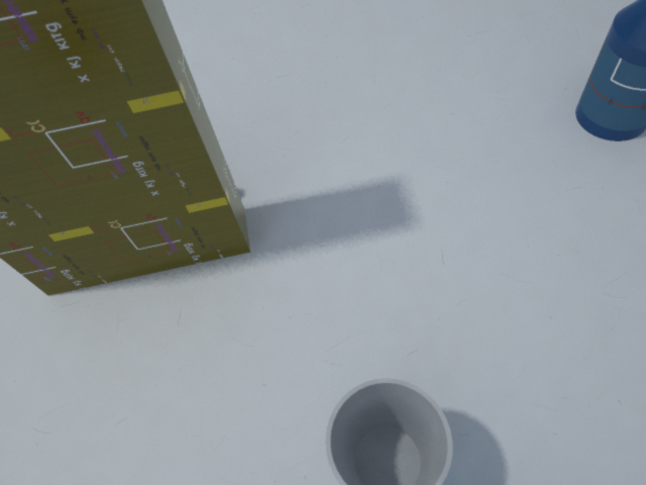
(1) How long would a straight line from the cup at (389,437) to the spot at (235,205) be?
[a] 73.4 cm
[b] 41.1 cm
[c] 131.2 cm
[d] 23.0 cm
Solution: [d] 23.0 cm
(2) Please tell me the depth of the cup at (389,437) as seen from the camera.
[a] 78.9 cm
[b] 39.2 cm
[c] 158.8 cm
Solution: [b] 39.2 cm
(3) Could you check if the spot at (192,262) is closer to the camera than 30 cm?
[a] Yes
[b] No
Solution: [b] No
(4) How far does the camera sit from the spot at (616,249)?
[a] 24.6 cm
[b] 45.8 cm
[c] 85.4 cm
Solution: [b] 45.8 cm
